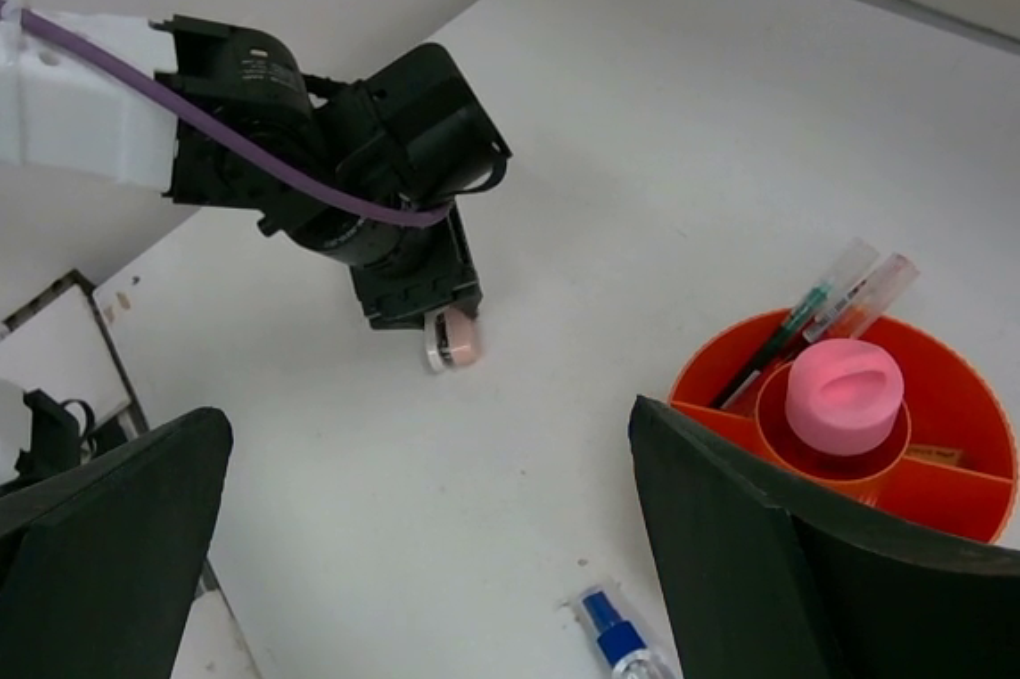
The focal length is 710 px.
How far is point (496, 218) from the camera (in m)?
0.592
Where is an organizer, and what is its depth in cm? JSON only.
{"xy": [951, 410], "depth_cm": 33.9}
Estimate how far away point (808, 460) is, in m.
0.303
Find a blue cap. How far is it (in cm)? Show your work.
Location: (617, 638)
Edge pixels: (591, 592), (627, 655)
Size in pixels = sqrt((627 - 591)^2 + (655 - 592)^2) = 73 px
Actual size ≈ 3.7 cm
Distance from the camera = focal length * actual size / size in pixels = 710 * 3.7 / 73 = 36.0 cm
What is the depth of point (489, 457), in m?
0.481
